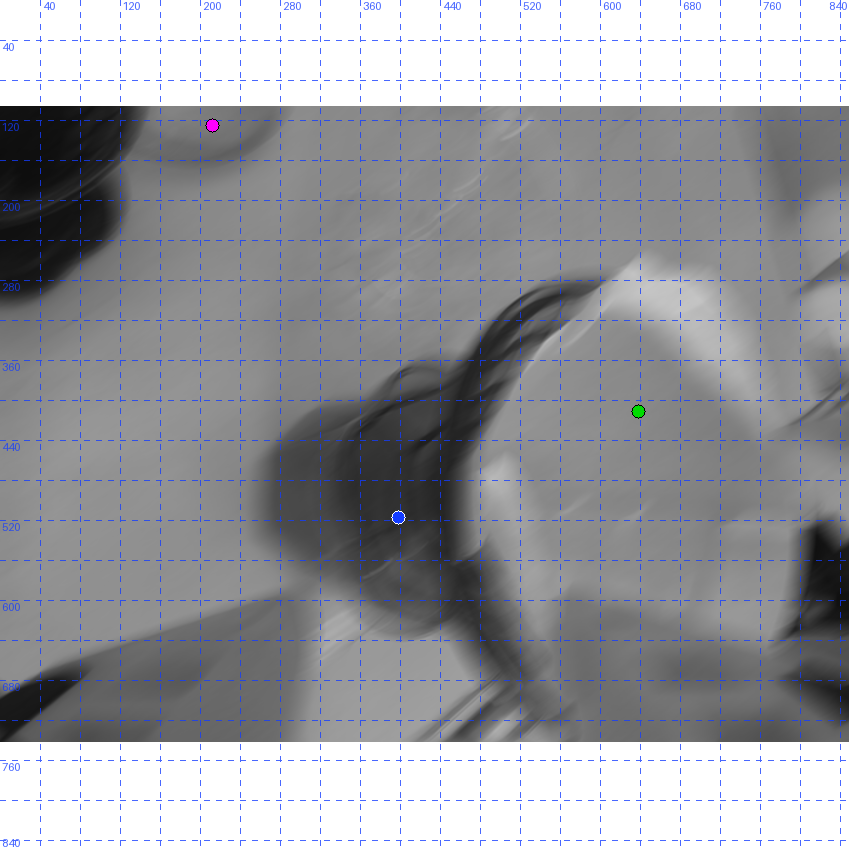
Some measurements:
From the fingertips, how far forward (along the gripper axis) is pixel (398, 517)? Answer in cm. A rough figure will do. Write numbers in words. Seven centimetres
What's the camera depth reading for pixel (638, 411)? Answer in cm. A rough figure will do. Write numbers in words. Fifteen centimetres
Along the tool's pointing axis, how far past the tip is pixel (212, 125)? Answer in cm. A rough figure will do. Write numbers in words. Twenty-one centimetres
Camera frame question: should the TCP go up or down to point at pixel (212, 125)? Up
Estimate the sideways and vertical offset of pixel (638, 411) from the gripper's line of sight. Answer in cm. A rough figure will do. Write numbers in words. Right six centimetres, then up one centimetre
